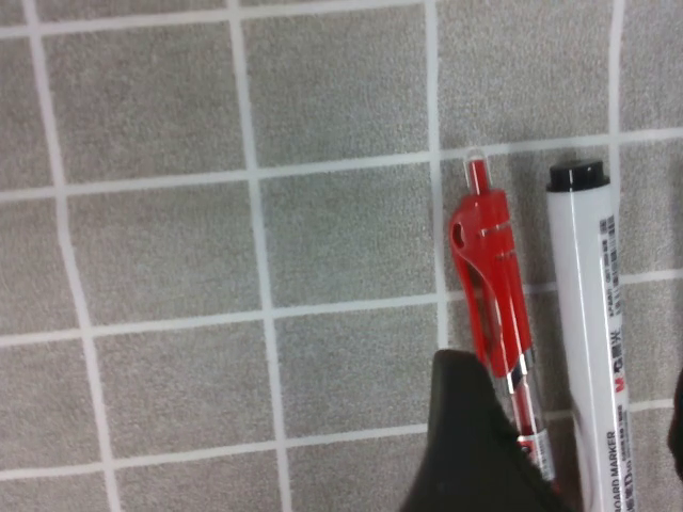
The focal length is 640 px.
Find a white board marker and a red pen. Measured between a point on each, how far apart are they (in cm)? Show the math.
White board marker: at (592, 309), depth ≈ 16.6 cm
Red pen: at (491, 282), depth ≈ 16.6 cm
Gap in the image plane ≈ 2.7 cm
Depth gap = 16.6 - 16.6 = 0.0 cm
Straight-line distance = √(gap in the image plane² + depth gap²) = √(2.7² + 0.0²) = 2.7 cm
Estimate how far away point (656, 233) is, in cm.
17.7
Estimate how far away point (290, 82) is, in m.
0.163
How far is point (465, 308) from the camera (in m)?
0.177
